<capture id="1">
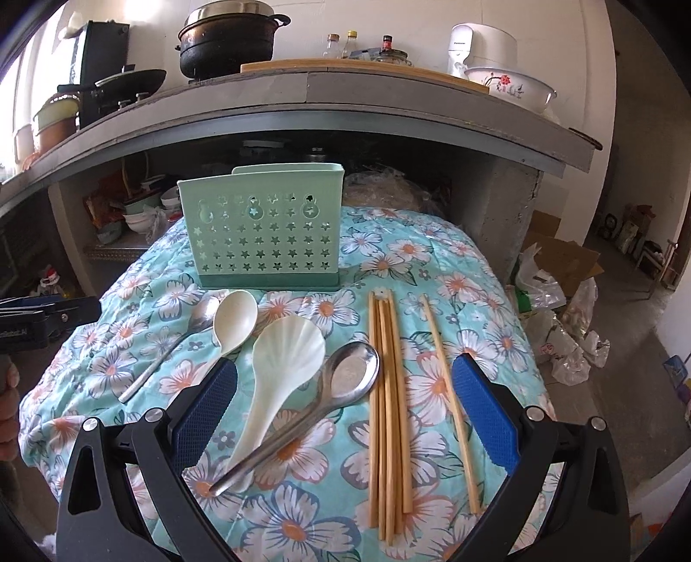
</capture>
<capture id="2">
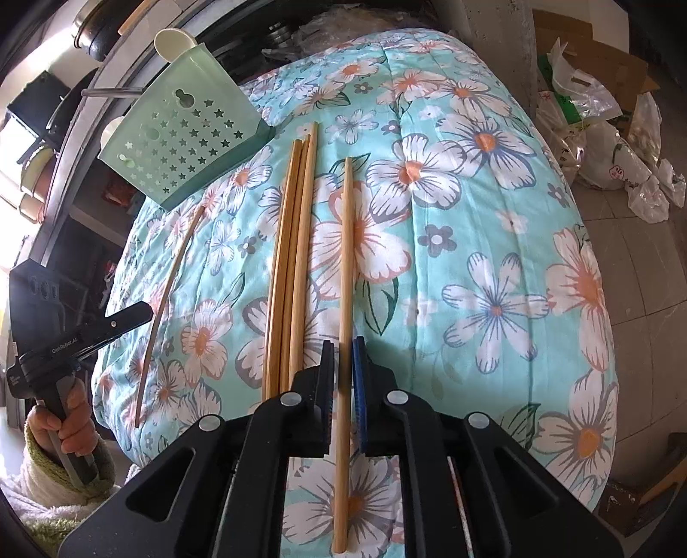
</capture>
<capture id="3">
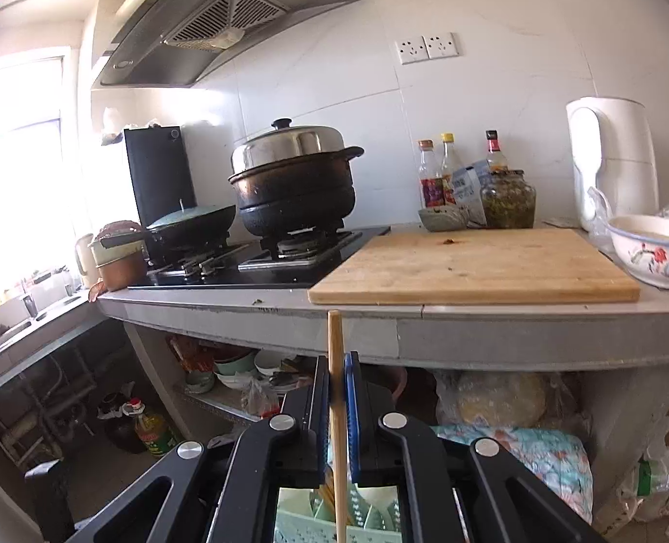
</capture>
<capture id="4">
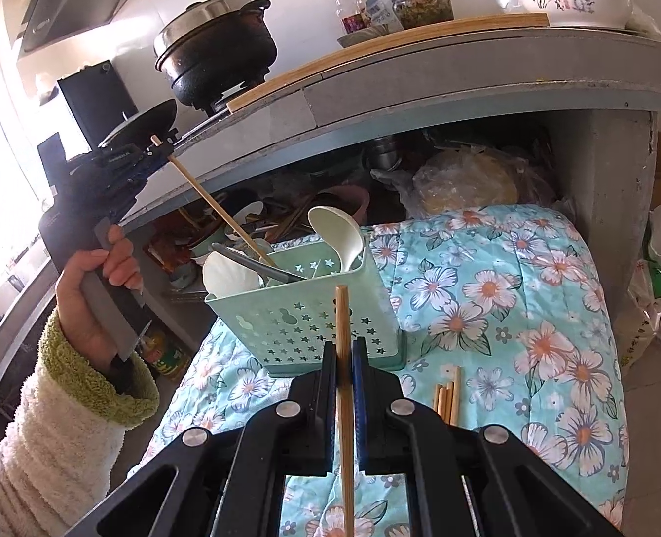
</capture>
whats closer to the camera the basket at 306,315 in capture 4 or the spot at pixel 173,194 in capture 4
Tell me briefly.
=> The basket at 306,315 in capture 4 is closer to the camera.
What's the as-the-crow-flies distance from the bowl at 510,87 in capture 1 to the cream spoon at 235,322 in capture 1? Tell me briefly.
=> Close to 60.8 centimeters.
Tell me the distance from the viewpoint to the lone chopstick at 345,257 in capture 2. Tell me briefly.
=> About 14.0 centimeters.
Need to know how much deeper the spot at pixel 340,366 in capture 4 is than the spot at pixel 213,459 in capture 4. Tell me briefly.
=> 5.2 centimeters.
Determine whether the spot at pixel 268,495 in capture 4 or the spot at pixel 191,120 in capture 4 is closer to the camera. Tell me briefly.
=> The spot at pixel 268,495 in capture 4 is nearer.
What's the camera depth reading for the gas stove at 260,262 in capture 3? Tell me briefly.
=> The gas stove at 260,262 in capture 3 sits about 65.7 centimeters away.
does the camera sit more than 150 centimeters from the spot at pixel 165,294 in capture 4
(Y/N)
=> N.
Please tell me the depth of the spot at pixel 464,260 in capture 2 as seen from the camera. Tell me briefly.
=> Estimated at 11.0 centimeters.
